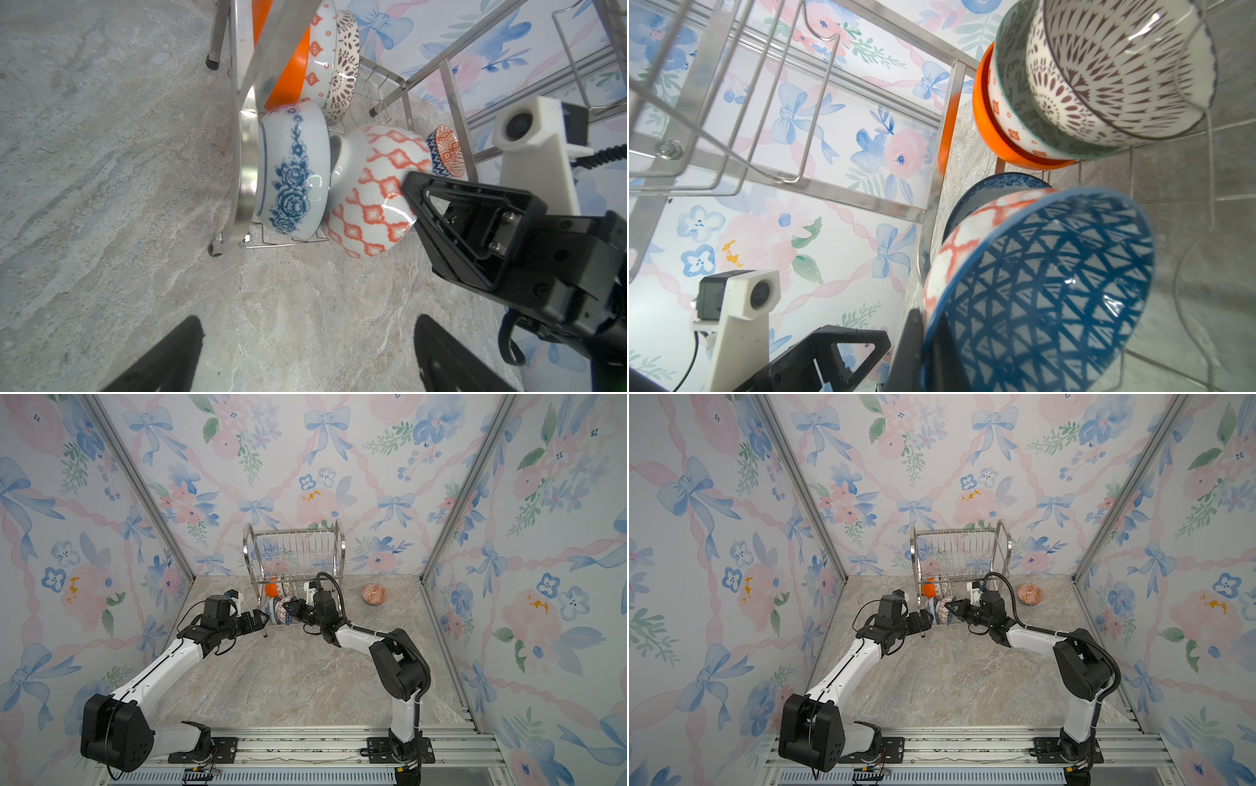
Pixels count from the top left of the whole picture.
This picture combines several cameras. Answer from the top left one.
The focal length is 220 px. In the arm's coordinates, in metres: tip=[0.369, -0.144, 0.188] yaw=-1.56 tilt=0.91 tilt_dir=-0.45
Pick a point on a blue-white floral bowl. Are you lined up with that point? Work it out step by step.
Blue-white floral bowl: pixel (292, 169)
Going straight down, the gripper lands at: (224, 298)
Gap right in the image ~ 0.008 m
Gap up in the image ~ 0.085 m
Image right, in the arm's axes = (cos(yaw), sin(yaw)) = (cos(-1.56), sin(-1.56)) = (0.011, -1.000)
Image up, in the arm's axes = (-sin(yaw), cos(yaw)) = (1.000, 0.011)
Move = gap right * image right + gap up * image up = 0.008 * (0.011, -1.000) + 0.085 * (1.000, 0.011) = (0.085, -0.007) m
Goal = tip + move = (0.369, -0.144) + (0.085, -0.007) = (0.454, -0.151) m
Length of the move = sqrt(0.085**2 + (-0.007)**2) = 0.085 m
Lined up (within 0.02 m)? 0.085 >= 0.02, so no
